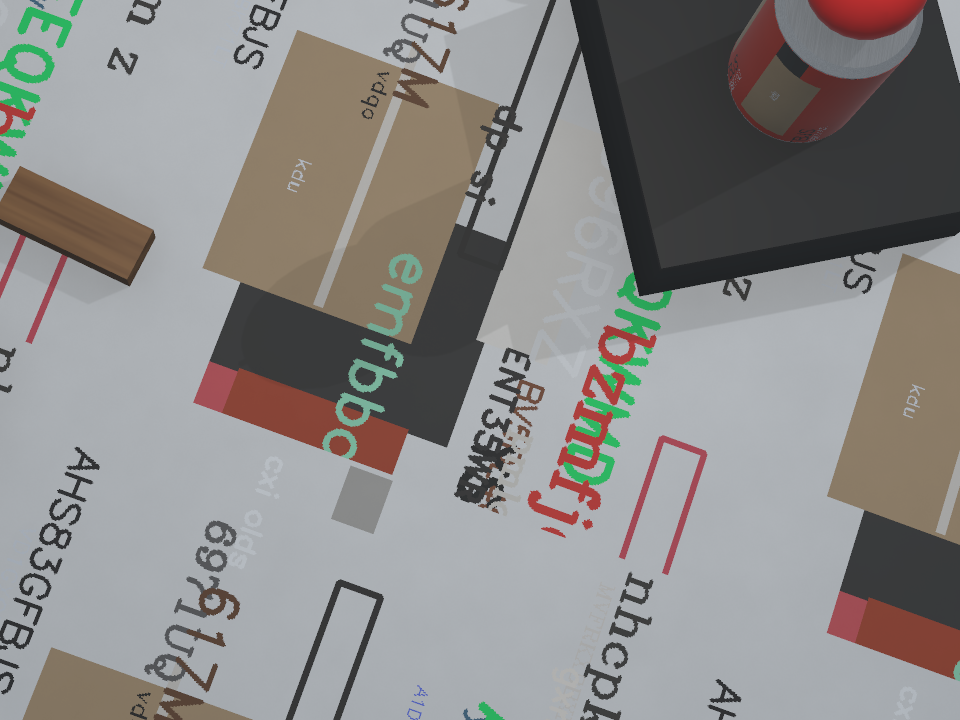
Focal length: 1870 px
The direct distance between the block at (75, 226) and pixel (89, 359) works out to 72 millimeters.
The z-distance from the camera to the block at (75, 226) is 1006 millimeters.
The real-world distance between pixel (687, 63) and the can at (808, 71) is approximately 113 millimeters.
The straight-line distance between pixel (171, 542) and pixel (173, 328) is 117 millimeters.
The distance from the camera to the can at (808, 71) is 908 millimeters.
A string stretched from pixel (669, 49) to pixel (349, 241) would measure 204 millimeters.
